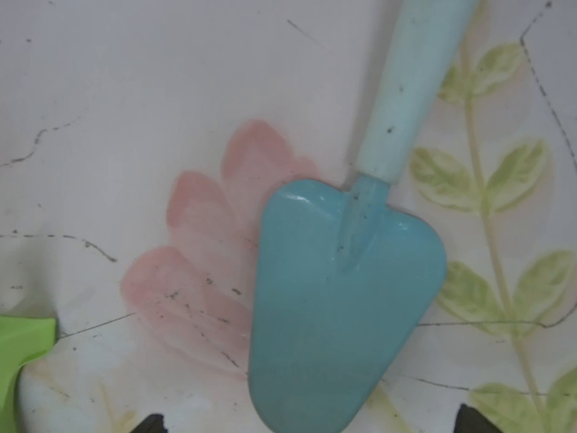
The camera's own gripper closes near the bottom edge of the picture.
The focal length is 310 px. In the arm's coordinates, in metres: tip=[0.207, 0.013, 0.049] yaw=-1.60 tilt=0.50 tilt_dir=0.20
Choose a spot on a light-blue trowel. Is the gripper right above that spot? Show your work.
Light-blue trowel: at (344, 319)
Spot straight below the gripper: (318, 395)
Error right in the image ≈ 0.010 m
Error up in the image ≈ 0.027 m
Image right, in the arm's axes = (cos(yaw), sin(yaw)) = (cos(-1.60), sin(-1.60)) = (-0.029, -1.000)
Image up, in the arm's axes = (-sin(yaw), cos(yaw)) = (1.000, -0.029)
Move = error right * image right + error up * image up = 0.010 * (-0.029, -1.000) + 0.027 * (1.000, -0.029) = (0.027, -0.011) m
Target = tip + move = (0.207, 0.013) + (0.027, -0.011) = (0.234, 0.002) m
Distance to move = sqrt(0.027^2 + (-0.011)^2) = 0.029 m
Lined up (within 0.02 m)? 0.029 >= 0.02, so no
